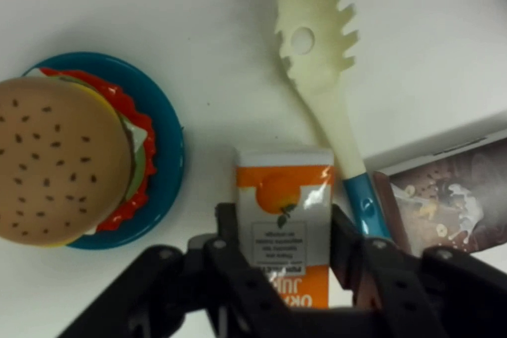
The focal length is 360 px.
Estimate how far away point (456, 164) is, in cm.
16.0
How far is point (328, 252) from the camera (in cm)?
14.9
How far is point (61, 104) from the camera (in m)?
0.125
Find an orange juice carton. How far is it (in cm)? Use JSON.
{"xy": [285, 175], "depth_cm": 14.7}
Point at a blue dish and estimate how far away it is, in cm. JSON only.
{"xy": [101, 65], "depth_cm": 17.1}
